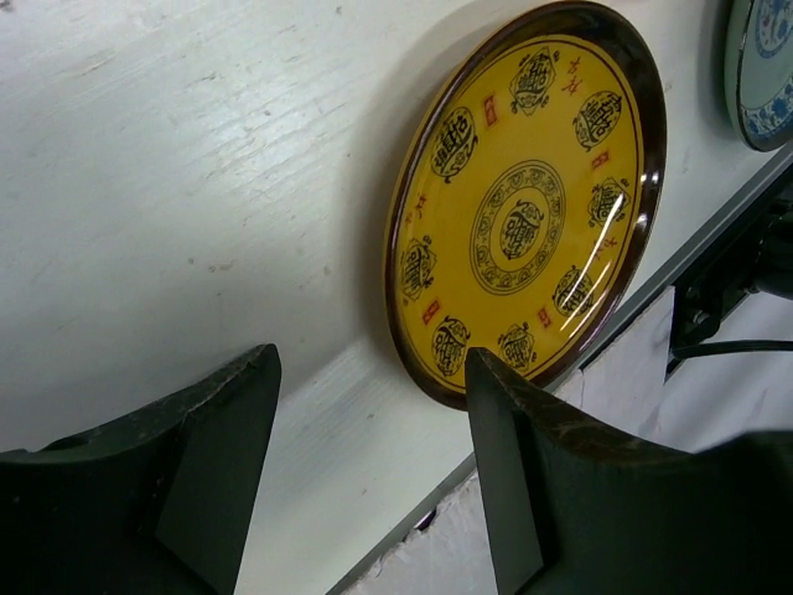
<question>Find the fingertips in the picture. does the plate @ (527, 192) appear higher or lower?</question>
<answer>higher</answer>
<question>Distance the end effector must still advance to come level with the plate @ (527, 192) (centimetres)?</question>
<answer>about 7.1 centimetres</answer>
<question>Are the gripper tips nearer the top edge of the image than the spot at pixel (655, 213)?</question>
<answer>no</answer>
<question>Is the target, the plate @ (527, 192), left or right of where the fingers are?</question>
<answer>right</answer>
